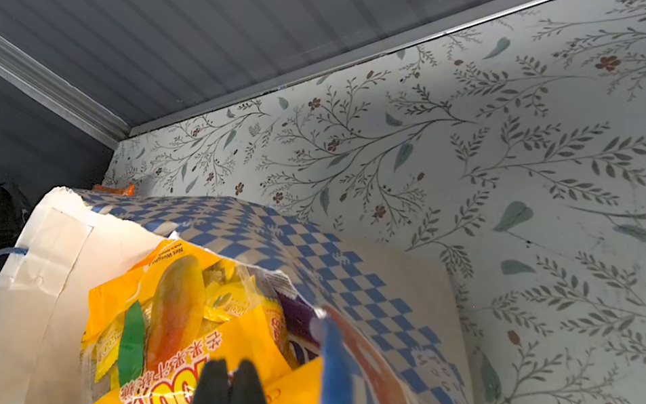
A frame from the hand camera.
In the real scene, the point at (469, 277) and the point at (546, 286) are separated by 5.3 centimetres, point to point.
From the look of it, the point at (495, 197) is 42.7 centimetres from the camera.
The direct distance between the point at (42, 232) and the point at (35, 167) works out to 53.3 centimetres.
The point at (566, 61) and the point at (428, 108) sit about 12.2 centimetres from each other.
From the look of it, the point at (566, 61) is 43.8 centimetres from the camera.
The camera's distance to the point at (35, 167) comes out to 77.0 centimetres.
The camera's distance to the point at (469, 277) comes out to 41.5 centimetres.
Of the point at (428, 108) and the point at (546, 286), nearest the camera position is the point at (546, 286).
